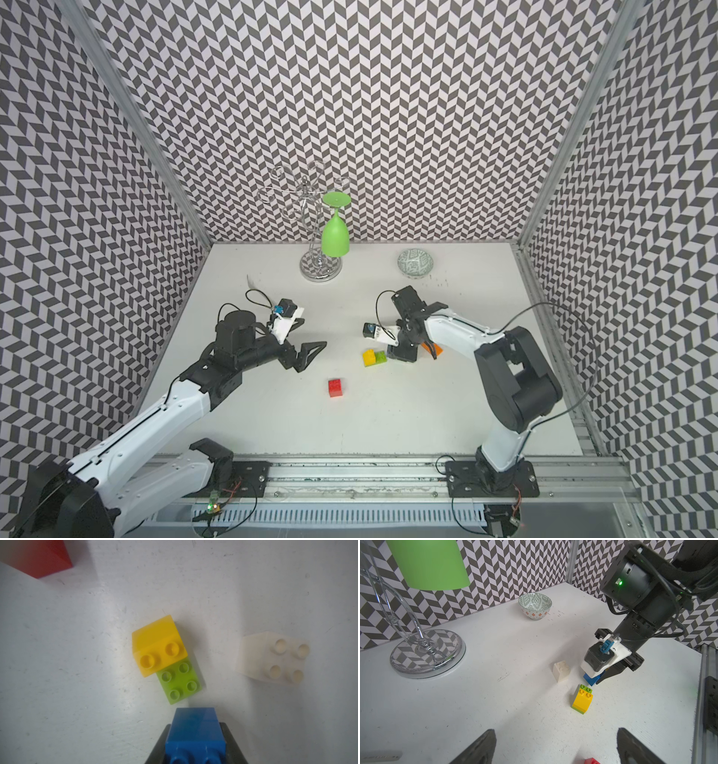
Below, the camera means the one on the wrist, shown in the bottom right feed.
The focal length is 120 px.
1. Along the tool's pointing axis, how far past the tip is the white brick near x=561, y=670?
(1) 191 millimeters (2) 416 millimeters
1
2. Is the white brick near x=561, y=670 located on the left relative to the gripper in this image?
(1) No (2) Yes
1
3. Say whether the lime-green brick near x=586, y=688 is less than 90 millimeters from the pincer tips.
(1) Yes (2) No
2
